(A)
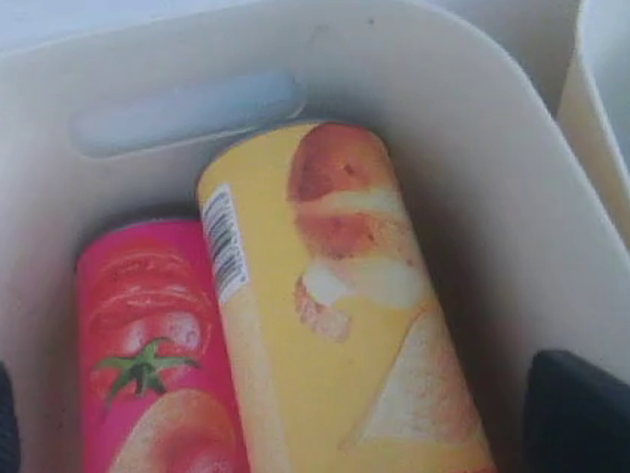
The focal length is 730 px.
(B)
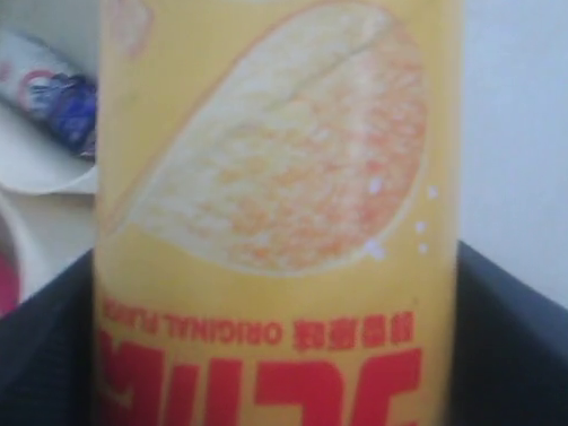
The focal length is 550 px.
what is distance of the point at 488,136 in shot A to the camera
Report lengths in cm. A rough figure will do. 20 centimeters.
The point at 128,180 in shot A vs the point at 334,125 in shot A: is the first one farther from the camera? Yes.
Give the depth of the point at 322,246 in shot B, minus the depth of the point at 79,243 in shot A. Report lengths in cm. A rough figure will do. -19 centimeters.
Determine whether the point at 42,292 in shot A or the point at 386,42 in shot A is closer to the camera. The point at 386,42 in shot A.
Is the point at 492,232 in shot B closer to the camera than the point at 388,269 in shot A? No.
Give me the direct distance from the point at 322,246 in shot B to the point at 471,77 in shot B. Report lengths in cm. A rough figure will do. 31 centimeters.
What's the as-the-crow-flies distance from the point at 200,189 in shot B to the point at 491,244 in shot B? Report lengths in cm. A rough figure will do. 30 centimeters.
